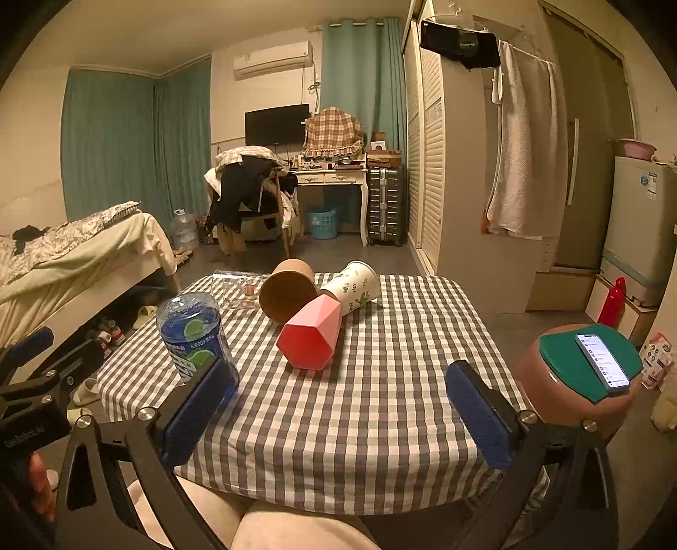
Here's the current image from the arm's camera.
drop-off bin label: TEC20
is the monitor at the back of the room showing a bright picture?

no, it's dark

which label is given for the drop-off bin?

TEC20

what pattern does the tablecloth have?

it has a checkered pattern in dark and white.

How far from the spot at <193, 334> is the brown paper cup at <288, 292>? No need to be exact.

approx. 201 mm

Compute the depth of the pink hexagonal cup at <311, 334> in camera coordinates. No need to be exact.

approx. 276 mm

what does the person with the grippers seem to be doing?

they seem to be getting ready to handle the cups and bottle on the table.

